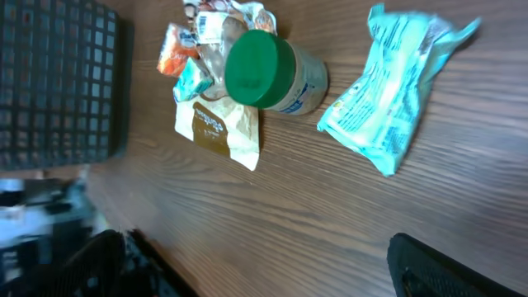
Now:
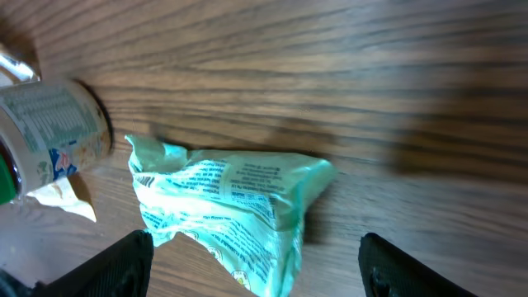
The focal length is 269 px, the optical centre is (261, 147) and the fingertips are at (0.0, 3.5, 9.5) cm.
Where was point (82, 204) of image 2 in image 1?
[254, 151]
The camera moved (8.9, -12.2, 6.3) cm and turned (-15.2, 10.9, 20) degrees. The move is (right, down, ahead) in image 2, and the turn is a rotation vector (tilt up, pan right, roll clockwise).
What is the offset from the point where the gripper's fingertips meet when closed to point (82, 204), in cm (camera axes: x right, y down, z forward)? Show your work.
Same point in image 1: (254, 151)
Lens distortion: small
Corrected for the turn = (254, 151) rotated by (15.2, -10.9, -20) degrees = (191, 90)
Parallax in y = 90 - 204 = -114 px
Pixels from centre = 90 - 147 = -57 px
Depth = (focal length · move down - pixels from centre · move ahead) / parallax = (269 · (-12.2) - (-57) · 6.3) / (-114) = (-3281.8 - (-359.1)) / (-114) = -2922.7 / (-114) = 25.6 cm
Right of the camera ≈ -17.3 cm
Down from the camera ≈ 5.5 cm
From the fingertips = (right, down, depth) - fingertips = (-17.3, 5.5, 25.6) - (0.0, 3.5, 9.5) = (-17.3, 2.0, 16.1) cm
Would the fingertips close on that exact spot? no
